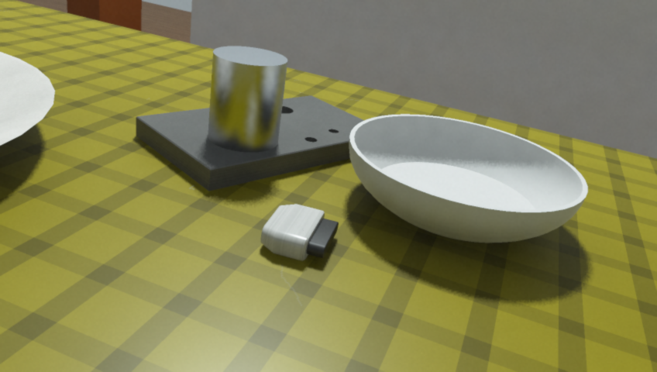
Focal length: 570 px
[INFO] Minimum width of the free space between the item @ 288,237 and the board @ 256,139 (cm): 3.5
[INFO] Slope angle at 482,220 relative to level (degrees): 77
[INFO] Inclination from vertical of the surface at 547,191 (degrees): 40
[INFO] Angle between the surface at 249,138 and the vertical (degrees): 0
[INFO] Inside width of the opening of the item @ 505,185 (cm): 10.1
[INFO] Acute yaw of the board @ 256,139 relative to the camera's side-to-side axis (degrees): 43
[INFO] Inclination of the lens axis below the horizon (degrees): 25
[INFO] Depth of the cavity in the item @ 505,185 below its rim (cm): 2.1
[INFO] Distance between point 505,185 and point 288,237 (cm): 13.1
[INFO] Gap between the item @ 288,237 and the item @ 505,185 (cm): 2.0
